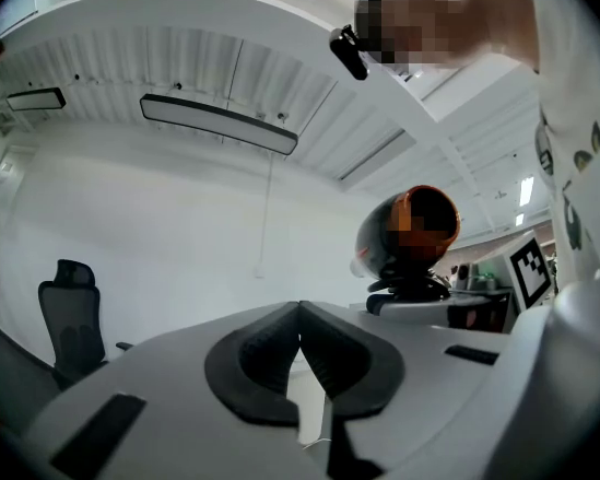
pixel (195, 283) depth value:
99.7cm.
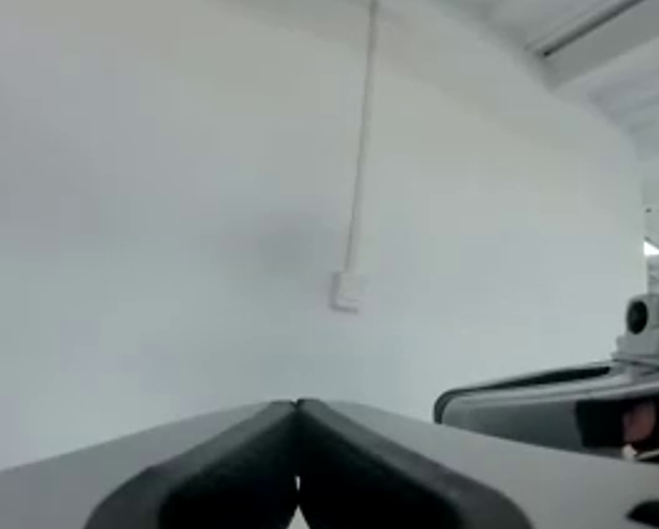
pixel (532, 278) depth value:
114.3cm.
